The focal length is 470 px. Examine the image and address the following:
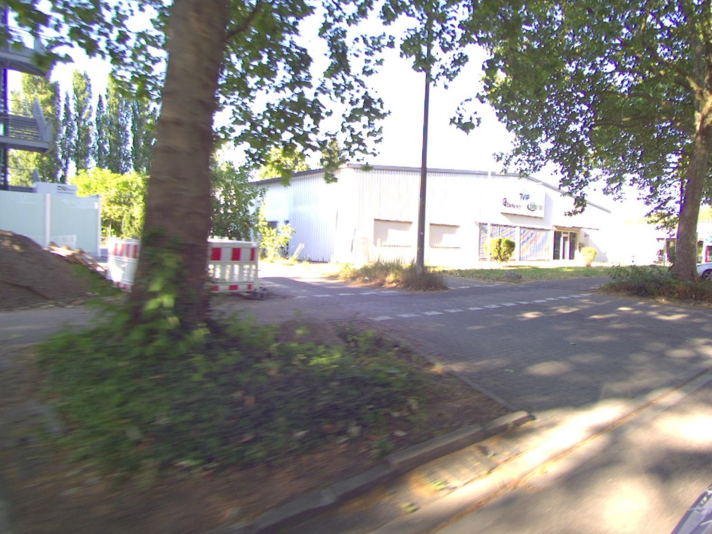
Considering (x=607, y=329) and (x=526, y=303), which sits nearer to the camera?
(x=607, y=329)

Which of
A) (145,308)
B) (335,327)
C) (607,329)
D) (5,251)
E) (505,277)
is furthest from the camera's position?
(505,277)

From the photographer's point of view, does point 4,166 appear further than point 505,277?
Yes

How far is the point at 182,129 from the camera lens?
3804 mm

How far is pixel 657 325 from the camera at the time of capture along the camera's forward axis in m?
9.70

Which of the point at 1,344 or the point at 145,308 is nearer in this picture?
the point at 145,308

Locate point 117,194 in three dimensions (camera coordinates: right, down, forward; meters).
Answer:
(-18.64, -5.48, 36.01)

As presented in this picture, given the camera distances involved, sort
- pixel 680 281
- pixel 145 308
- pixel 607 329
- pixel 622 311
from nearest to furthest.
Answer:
1. pixel 145 308
2. pixel 607 329
3. pixel 622 311
4. pixel 680 281

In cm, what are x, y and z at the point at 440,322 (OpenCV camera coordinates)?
(152, 96, 853)

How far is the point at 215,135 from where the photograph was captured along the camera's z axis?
415 cm

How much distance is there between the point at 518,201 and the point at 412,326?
28107 mm

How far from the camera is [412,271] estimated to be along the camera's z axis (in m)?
13.8

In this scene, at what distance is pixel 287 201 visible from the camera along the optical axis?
28681mm

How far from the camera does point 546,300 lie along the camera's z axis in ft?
41.1

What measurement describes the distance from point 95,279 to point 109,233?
37465 millimetres

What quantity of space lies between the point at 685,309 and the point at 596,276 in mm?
8028

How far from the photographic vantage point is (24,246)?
329 inches

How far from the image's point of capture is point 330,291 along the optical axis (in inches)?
460

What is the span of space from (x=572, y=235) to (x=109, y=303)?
1629 inches

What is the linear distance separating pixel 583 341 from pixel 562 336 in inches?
13.9

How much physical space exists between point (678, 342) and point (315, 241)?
1902 centimetres

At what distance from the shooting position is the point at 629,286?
48.3 ft

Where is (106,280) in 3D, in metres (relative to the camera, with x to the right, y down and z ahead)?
(-1.82, 0.09, 3.39)
